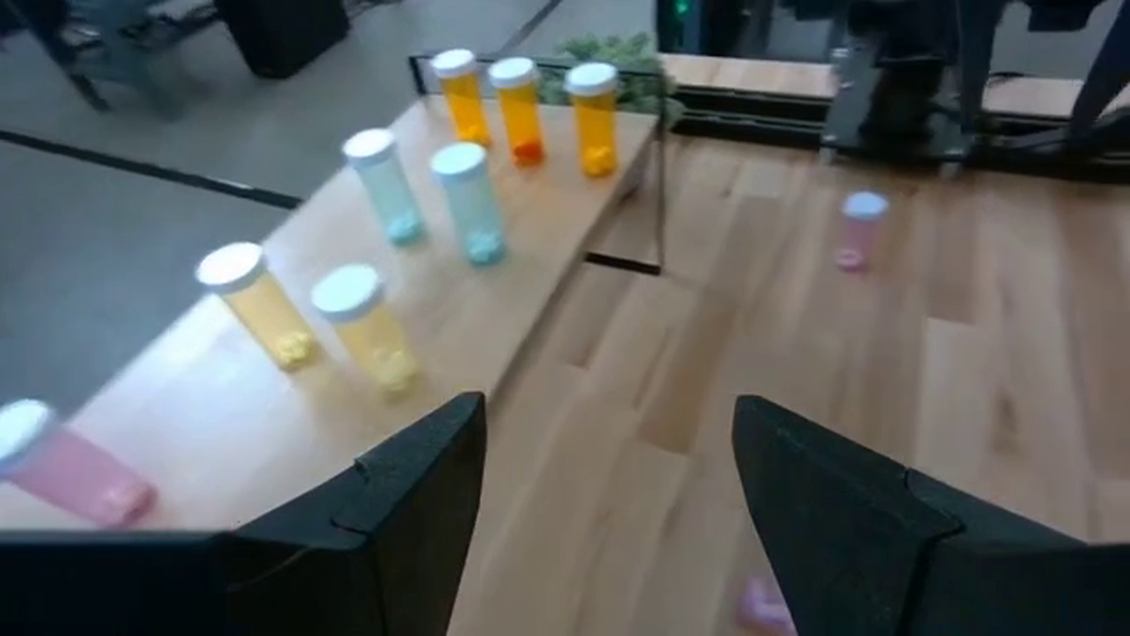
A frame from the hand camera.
- In the robot's view, is the white cap @ (x=346, y=294) wider than 0.01 metres? Yes or no?
- Yes
- On the screen, to get to the pink bottle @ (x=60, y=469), which vertical direction does the white cap @ (x=346, y=294) need to take?
- Down
- Horizontal direction for moving the pink bottle to the white cap @ (x=346, y=294)? (left/right)
- Right
